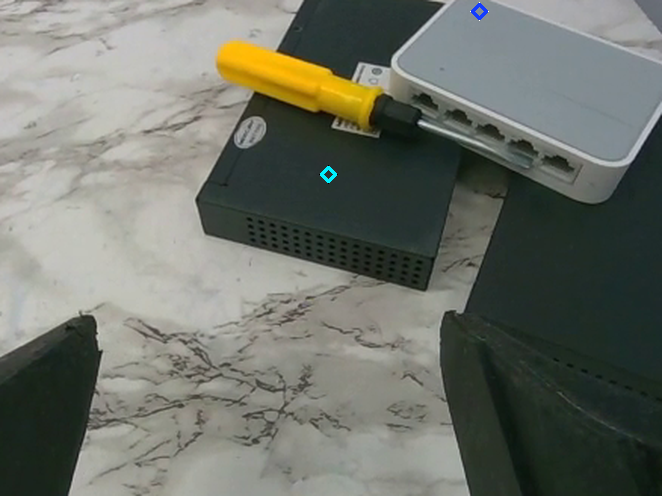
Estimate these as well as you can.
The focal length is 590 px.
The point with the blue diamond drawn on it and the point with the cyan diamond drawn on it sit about 10.6 centimetres from each other.
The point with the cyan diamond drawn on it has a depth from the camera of 24.9 centimetres.
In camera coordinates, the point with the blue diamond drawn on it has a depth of 27.3 centimetres.
